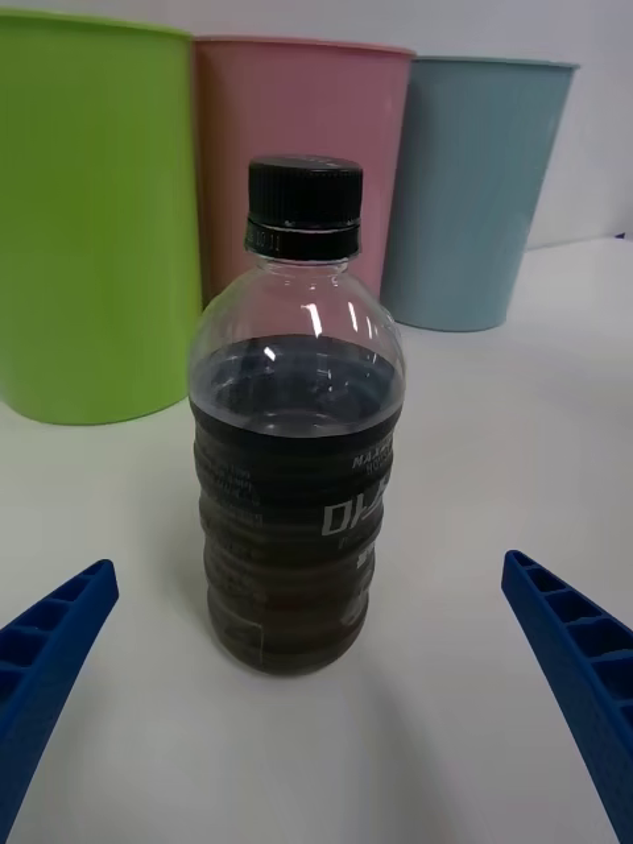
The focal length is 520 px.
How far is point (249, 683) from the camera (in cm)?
19.7
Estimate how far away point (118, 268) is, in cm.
30.0
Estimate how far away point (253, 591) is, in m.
0.177
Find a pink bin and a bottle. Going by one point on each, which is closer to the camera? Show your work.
Pink bin: pixel (243, 98), depth ≈ 31.7 cm
Bottle: pixel (296, 393), depth ≈ 13.6 cm
Comparison: 13.6 < 31.7
Closer: bottle
